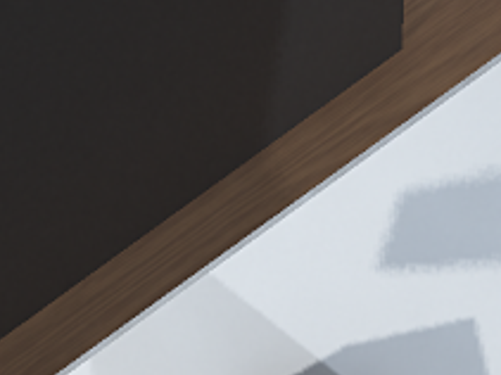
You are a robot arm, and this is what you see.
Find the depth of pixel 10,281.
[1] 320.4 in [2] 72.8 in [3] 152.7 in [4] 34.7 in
4
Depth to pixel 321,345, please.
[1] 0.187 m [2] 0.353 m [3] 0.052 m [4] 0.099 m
1
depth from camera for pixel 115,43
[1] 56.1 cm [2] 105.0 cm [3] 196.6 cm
1
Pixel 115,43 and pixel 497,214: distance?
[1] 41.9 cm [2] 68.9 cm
1
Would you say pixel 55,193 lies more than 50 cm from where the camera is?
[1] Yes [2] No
1
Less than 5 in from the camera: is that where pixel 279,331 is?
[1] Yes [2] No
2
